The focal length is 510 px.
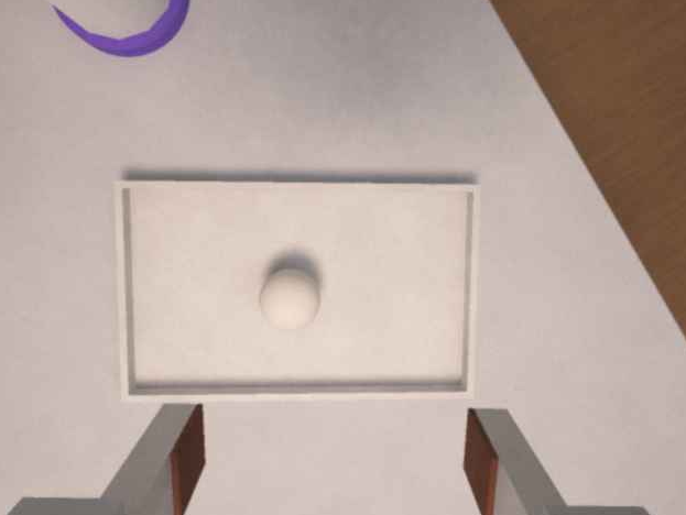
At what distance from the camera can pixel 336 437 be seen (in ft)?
1.283

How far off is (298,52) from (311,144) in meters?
0.066

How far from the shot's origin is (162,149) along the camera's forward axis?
14.33 inches

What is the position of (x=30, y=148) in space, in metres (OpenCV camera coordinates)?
(-0.222, -0.078, 0.359)

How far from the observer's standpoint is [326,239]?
37.4cm

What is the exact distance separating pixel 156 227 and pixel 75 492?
212 millimetres

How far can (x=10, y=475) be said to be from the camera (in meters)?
0.379

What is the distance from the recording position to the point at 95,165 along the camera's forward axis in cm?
36.2

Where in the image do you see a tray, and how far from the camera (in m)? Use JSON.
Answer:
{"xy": [333, 233], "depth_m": 0.374}

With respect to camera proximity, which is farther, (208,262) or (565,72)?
(565,72)

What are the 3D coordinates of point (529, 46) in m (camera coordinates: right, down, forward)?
(0.385, -0.436, 1.053)

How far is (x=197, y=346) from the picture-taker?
37.5 centimetres

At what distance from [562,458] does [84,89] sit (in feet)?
1.492

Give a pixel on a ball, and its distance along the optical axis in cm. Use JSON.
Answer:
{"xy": [290, 299], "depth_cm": 33.3}

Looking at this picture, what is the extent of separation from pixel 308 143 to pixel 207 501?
0.929 feet

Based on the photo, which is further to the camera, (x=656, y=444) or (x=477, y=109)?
(x=656, y=444)

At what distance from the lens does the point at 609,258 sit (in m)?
0.391

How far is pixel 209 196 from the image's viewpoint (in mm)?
366
